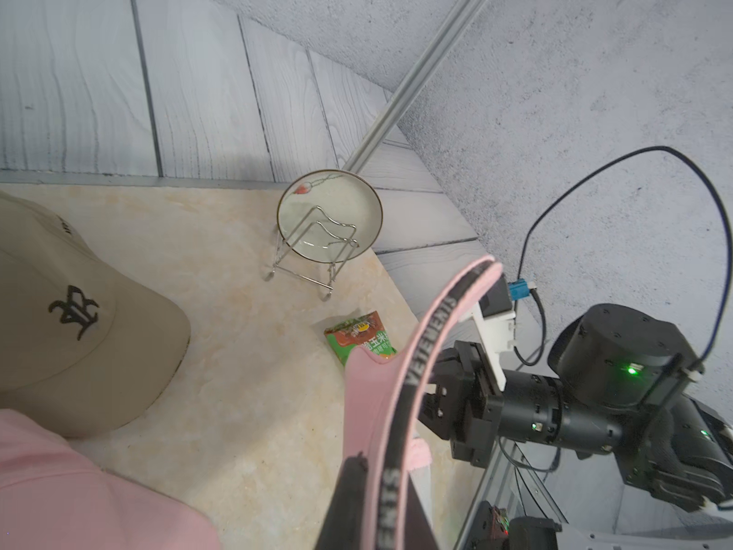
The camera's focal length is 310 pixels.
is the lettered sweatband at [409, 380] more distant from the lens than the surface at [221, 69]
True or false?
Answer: false
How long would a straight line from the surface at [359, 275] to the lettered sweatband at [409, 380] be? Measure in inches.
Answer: Around 24.4 in.
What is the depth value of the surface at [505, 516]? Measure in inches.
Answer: Maybe 20.3 in.
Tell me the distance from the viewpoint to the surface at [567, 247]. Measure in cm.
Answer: Approximately 59.6 cm.
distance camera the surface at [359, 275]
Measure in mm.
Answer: That's 690 mm.
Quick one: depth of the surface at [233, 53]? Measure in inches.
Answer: It's 17.3 in away.
